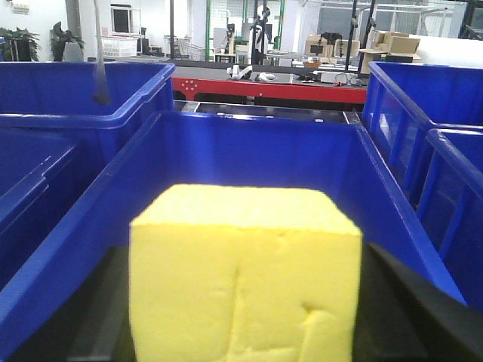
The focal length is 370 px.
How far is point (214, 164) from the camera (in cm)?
66.4
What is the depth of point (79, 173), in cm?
53.5
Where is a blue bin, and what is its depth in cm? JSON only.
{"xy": [334, 158], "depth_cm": 64.7}
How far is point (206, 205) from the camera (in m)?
0.091
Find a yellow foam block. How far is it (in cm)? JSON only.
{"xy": [244, 273], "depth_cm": 8.2}
